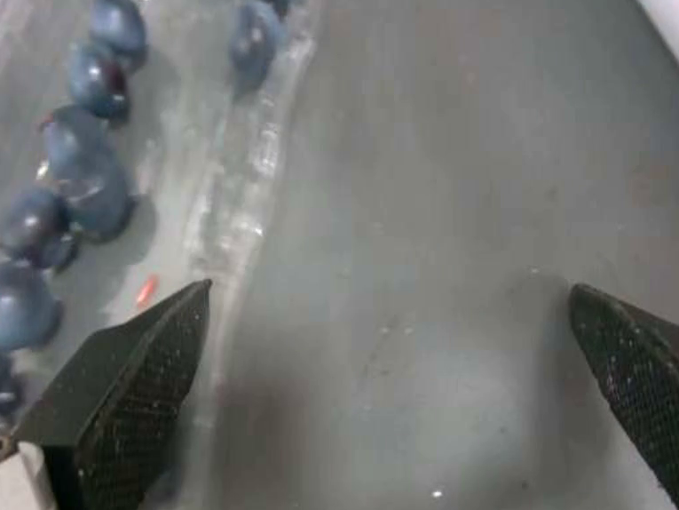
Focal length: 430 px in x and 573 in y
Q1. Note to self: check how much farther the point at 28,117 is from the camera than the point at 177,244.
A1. approximately 2.7 centimeters

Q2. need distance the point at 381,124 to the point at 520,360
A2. approximately 7.3 centimeters

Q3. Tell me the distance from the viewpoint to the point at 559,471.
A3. approximately 10.6 centimeters

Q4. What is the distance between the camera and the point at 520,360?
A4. approximately 11.6 centimeters

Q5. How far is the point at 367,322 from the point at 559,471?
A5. approximately 5.8 centimeters

